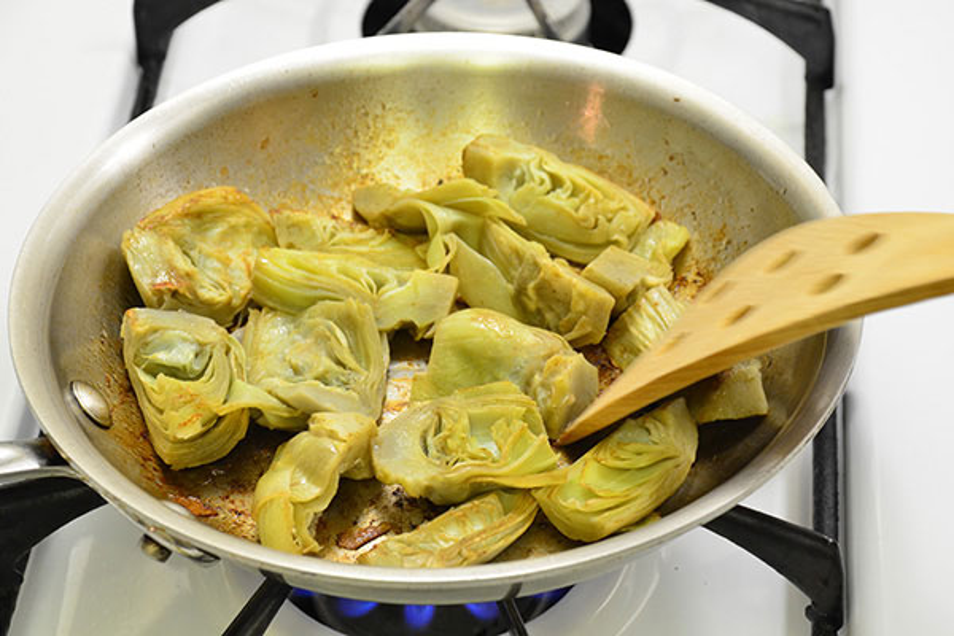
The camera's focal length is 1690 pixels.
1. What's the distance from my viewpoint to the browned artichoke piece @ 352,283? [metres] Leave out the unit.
0.495
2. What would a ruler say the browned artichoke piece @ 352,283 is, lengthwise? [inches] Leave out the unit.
2.3
